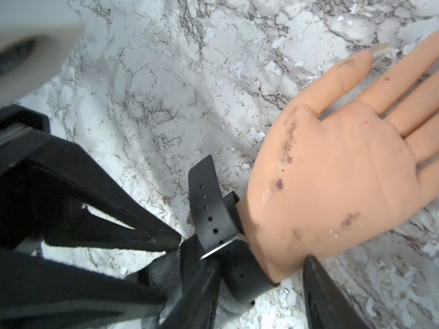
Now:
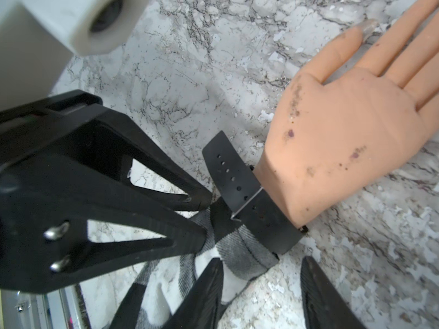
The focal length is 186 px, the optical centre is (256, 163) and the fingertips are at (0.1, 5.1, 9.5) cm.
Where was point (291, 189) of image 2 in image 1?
[275, 250]
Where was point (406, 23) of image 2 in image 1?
[422, 57]
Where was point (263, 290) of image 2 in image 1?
[234, 324]
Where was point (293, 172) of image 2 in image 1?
[279, 231]
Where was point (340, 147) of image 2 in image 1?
[332, 208]
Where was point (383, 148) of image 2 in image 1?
[377, 217]
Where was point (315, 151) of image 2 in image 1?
[305, 210]
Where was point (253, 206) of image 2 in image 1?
[227, 251]
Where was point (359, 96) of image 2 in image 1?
[359, 143]
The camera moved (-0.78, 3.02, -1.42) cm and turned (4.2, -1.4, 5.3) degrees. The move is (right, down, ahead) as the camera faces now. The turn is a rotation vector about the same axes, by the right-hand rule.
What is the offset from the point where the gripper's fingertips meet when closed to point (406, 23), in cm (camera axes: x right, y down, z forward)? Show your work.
Same point in image 1: (422, 57)
Lens distortion: small, but non-square pixels can throw off triangulation
Depth ≈ 12.2 cm
Right of the camera ≈ 9.9 cm
Down from the camera ≈ -8.6 cm
Offset = (right, down, depth) - fingertips = (9.9, -8.6, 12.2) - (0.1, 5.1, 9.5) = (9.8, -13.7, 2.7) cm
Would the fingertips close on that exact spot? no
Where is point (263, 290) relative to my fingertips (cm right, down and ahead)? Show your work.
Same point in image 1: (234, 324)
Lens distortion: small
Corrected for the turn = (234, 324) rotated by (-4.2, 1.4, -5.3) degrees = (254, 350)
Disparity in y = 350 - 290 = 60 px
Pixels from centre = 350 - 163 = 187 px
Depth = (focal length × move down - pixels from centre × move ahead) / disparity = (186 × 3.02 - 187 × (-1.42)) / 60 = (561.72 - (-265.54)) / 60 = 827.26 / 60 = 13.8 cm
Right of the camera ≈ 0.5 cm
Down from the camera ≈ 8.8 cm
Offset = (right, down, depth) - fingertips = (0.5, 8.8, 13.8) - (0.1, 5.1, 9.5) = (0.4, 3.7, 4.3) cm
Would the fingertips close on that exact spot? no
